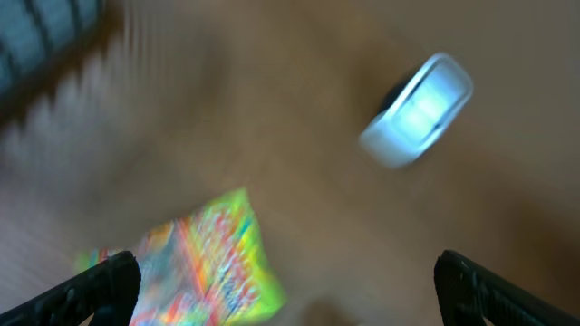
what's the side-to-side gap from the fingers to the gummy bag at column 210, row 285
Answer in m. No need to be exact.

Estimate: 0.09 m left.

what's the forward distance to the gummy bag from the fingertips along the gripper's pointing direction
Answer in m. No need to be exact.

0.17 m.

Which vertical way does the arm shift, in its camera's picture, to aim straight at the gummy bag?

Down, toward the gummy bag.

